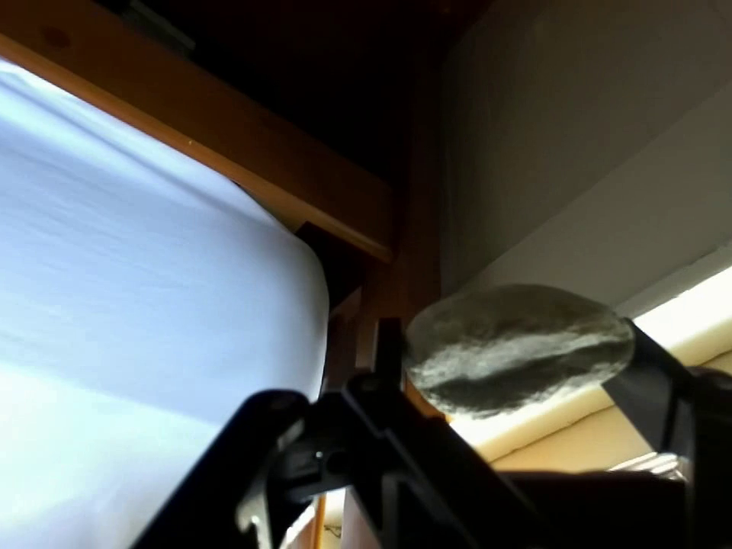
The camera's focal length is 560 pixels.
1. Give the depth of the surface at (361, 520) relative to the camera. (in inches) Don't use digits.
fifteen inches
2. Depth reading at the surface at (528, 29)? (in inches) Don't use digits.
twenty-nine inches
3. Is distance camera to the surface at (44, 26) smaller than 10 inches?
nope
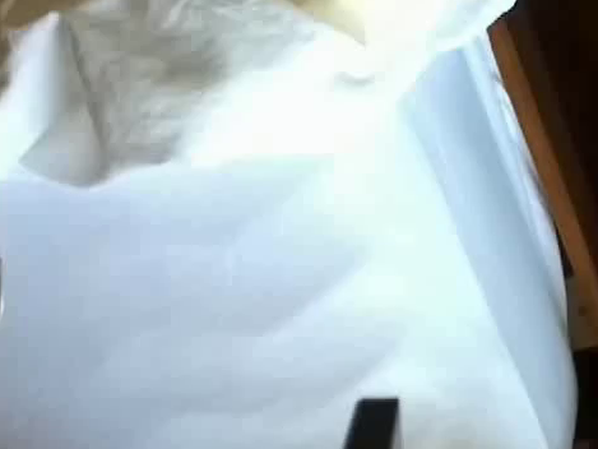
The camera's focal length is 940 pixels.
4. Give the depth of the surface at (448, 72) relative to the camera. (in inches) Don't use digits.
twenty-six inches
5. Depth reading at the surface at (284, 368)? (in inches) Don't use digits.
twenty-four inches
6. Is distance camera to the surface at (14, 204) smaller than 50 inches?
yep
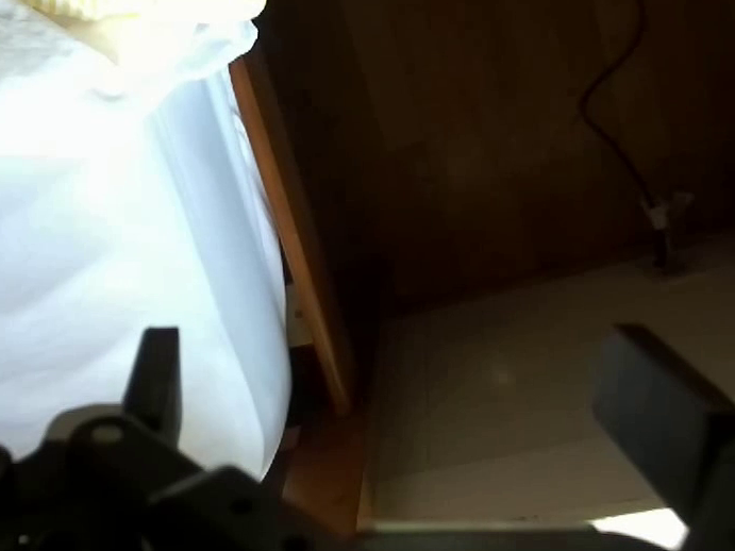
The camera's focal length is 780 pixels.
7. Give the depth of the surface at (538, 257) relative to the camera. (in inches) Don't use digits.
fifty-six inches
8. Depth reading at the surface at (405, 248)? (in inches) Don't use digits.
fifty-six inches
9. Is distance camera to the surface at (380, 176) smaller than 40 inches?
nope
